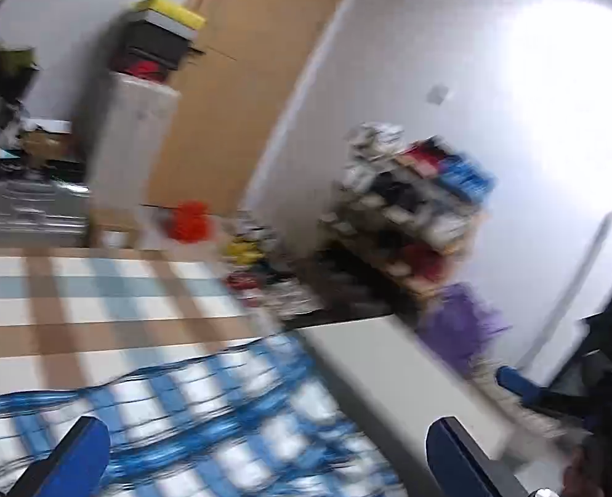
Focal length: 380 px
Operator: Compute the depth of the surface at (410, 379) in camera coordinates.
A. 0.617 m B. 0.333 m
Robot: A
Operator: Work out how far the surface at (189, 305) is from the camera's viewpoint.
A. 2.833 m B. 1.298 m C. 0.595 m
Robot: C
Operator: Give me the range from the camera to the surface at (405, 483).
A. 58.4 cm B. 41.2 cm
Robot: B
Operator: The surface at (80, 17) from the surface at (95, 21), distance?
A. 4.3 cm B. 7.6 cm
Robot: B
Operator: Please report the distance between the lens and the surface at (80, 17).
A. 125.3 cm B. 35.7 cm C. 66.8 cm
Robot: A
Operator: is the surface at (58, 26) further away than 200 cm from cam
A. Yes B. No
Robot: B
